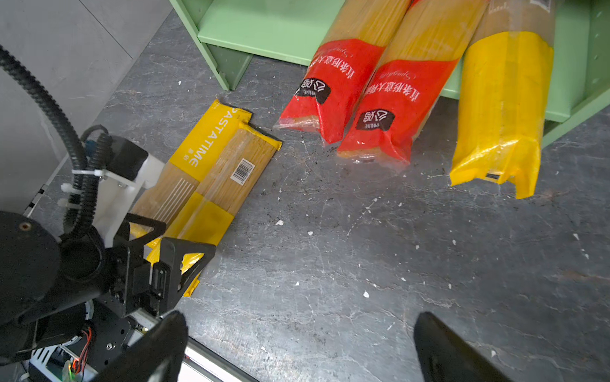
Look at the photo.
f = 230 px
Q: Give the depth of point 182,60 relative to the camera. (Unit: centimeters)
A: The estimated depth of point 182,60 from the camera is 52.6 cm.
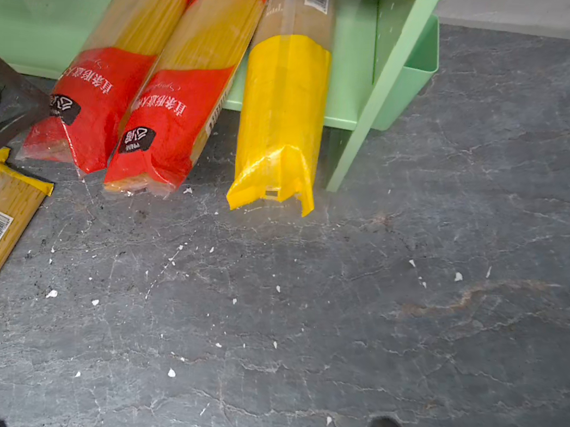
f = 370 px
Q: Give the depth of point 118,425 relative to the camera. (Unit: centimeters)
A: The estimated depth of point 118,425 from the camera is 32.5 cm.
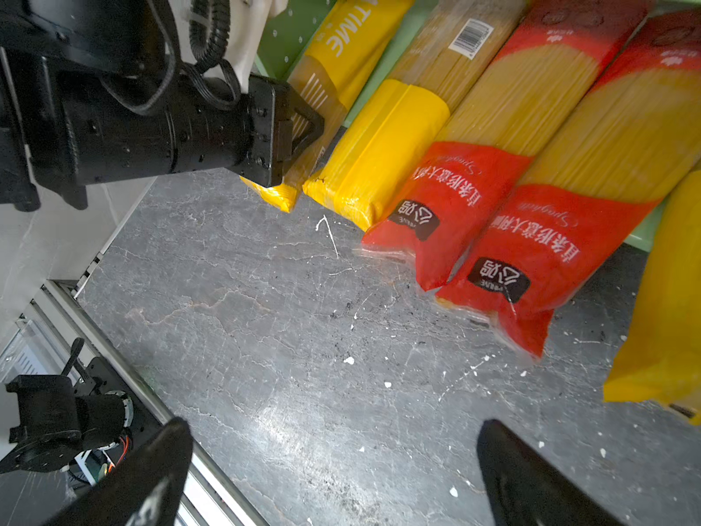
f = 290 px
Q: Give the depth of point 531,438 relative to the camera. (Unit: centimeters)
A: The estimated depth of point 531,438 from the camera is 30.2 cm.
